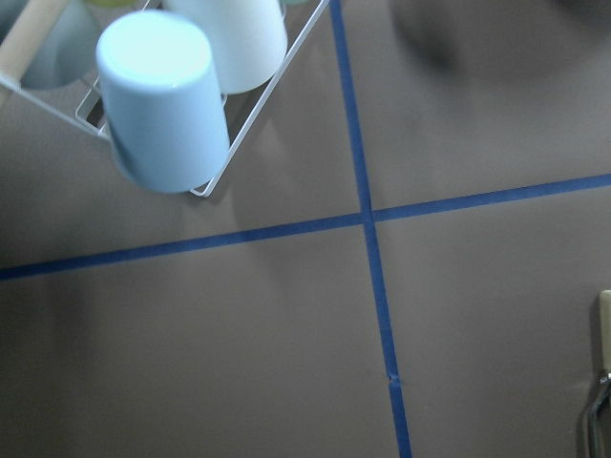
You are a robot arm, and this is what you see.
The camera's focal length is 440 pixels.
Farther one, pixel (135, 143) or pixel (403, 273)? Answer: Pixel (403, 273)
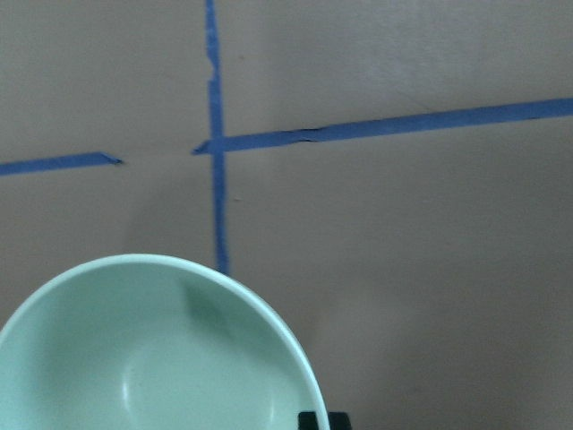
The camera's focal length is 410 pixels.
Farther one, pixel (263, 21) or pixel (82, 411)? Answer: Pixel (263, 21)
